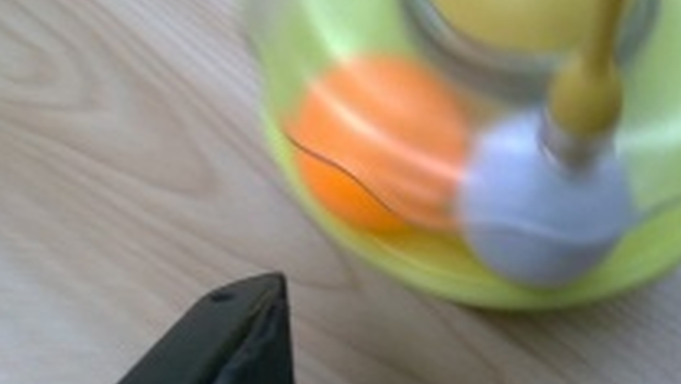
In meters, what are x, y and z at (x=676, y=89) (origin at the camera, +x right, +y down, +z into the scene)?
(0.045, -0.014, 0.091)

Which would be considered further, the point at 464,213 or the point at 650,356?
the point at 650,356

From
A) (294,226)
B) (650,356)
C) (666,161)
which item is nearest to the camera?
(666,161)

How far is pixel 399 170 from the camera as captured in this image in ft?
0.32

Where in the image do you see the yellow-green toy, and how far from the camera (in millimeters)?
(529, 86), 94 millimeters

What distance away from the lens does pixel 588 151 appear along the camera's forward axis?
0.08 meters

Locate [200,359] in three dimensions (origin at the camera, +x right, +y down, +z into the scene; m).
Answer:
(-0.014, 0.017, 0.074)

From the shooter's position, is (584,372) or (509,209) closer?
(509,209)

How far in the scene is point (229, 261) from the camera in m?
0.15

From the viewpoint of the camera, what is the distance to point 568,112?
0.08 meters

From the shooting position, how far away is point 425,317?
0.14 metres

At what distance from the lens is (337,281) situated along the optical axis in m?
0.15

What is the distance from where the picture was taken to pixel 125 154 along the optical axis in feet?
0.55

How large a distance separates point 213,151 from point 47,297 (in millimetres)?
45

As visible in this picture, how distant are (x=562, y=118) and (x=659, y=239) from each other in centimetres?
3.4

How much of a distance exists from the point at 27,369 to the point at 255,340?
86 millimetres

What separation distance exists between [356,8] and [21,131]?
0.10 metres

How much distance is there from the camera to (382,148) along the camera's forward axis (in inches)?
3.92
